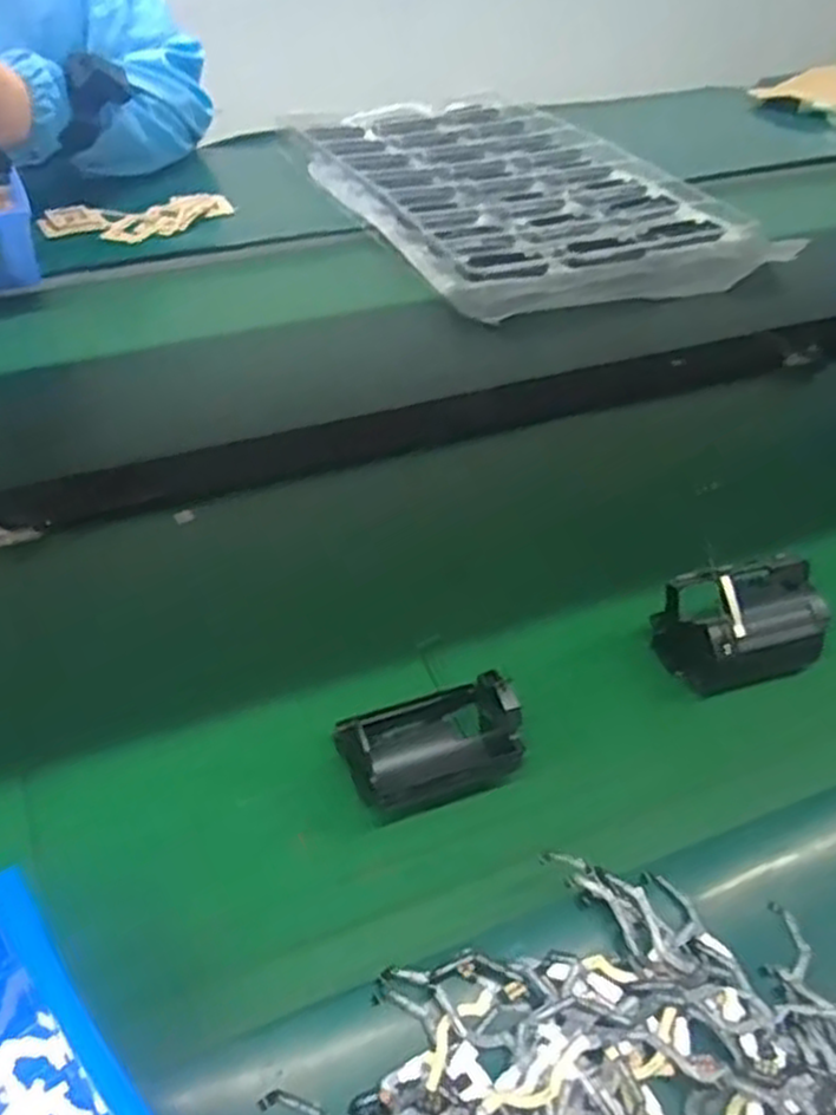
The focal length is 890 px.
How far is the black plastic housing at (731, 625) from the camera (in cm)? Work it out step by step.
Edge pixels: (652, 649), (827, 602)
Actual size ~ 8.6 cm
Size in pixels = sqrt((827 - 652)**2 + (649 - 602)**2) = 181 px
Distance from the camera = focal length * actual size / size in pixels = 890 * 8.6 / 181 = 42.3 cm
